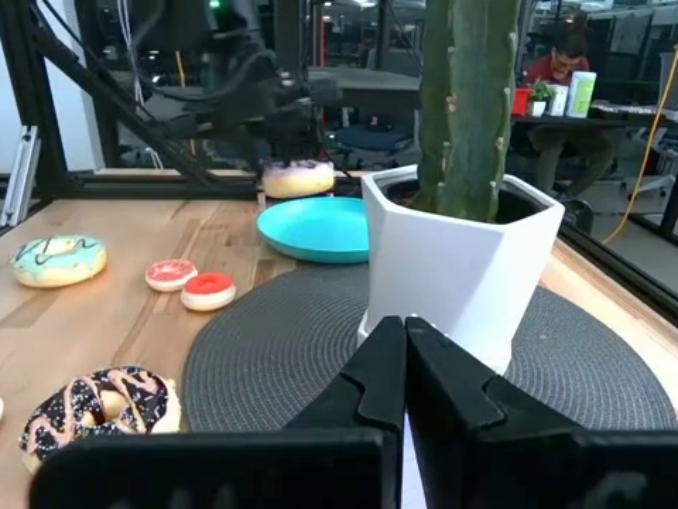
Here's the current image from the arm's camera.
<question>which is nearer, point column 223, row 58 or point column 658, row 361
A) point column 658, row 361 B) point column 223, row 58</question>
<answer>A) point column 658, row 361</answer>
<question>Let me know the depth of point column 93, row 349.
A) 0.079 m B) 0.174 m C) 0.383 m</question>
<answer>C) 0.383 m</answer>
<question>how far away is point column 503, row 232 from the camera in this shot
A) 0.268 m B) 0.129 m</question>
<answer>A) 0.268 m</answer>
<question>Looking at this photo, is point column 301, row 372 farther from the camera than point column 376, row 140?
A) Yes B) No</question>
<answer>B) No</answer>
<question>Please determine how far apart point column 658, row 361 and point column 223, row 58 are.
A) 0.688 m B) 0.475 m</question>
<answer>B) 0.475 m</answer>
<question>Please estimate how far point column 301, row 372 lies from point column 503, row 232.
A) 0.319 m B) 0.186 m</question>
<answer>B) 0.186 m</answer>
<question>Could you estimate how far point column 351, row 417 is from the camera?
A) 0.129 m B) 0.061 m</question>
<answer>B) 0.061 m</answer>
